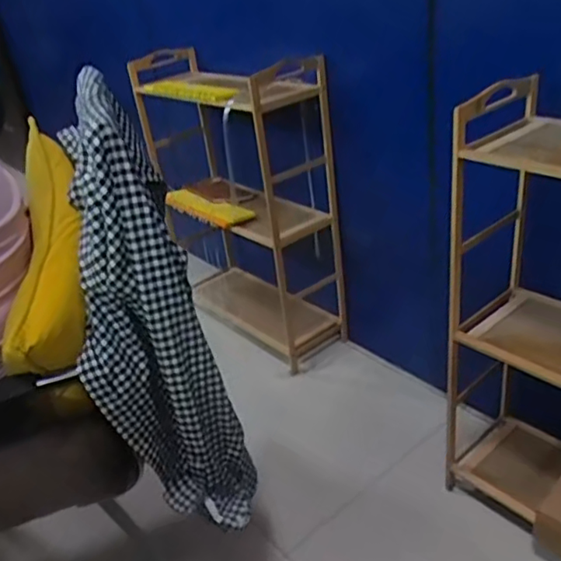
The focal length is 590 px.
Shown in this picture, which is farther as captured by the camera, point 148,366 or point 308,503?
point 308,503

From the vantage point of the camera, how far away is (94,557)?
4.211 ft

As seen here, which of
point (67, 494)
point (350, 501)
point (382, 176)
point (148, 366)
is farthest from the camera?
point (350, 501)

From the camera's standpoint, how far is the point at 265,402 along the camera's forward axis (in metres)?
1.677

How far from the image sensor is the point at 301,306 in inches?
71.24

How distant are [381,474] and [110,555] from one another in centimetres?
68.4

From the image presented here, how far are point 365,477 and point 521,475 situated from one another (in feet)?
1.340

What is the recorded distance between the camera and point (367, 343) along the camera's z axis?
1.720 metres

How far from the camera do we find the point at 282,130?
1598 millimetres

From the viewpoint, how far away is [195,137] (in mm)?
1909

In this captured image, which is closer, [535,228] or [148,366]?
[148,366]

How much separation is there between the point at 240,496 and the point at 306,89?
95.9cm

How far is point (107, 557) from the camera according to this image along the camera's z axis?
1288 millimetres

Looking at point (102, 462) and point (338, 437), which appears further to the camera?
point (338, 437)

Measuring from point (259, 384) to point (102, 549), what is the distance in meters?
0.598

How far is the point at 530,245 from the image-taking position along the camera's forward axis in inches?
43.34

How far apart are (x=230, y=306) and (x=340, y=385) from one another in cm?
44.5

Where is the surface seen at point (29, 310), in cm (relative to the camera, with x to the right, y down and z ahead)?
(-31.1, 3.7, 73.7)

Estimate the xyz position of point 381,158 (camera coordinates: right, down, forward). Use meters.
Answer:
(0.226, -0.275, 1.333)

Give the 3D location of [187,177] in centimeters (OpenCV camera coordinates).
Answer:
(-29.7, -33.0, 190.4)

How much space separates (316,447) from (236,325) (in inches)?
18.33

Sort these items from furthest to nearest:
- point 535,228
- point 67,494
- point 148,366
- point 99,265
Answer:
point 535,228 > point 67,494 > point 148,366 > point 99,265

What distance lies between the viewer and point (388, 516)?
148.6 cm
